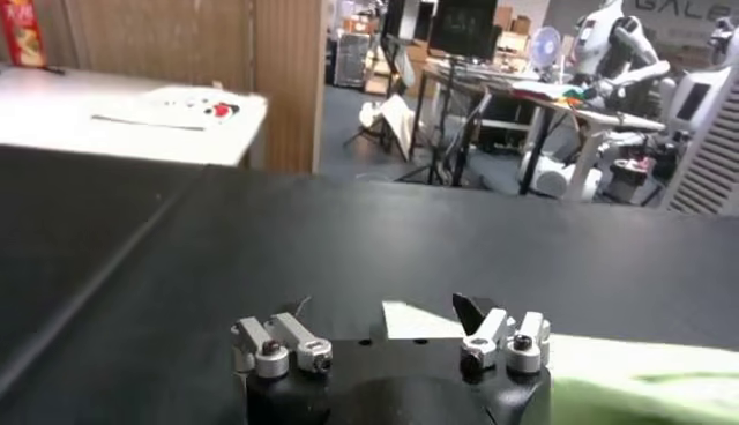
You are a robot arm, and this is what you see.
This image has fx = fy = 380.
Operator: distance camera the spot at (494, 245)
Give it in cm. Digits only.
Robot: 44.1
Operator: distance camera the spot at (58, 273)
Give it in cm. Digits only.
Robot: 29.8
Operator: distance camera the spot at (493, 95)
Give it in cm. Digits only.
Robot: 207.7
Operator: distance camera the spot at (22, 261)
Give it in cm. Digits only.
Robot: 30.3
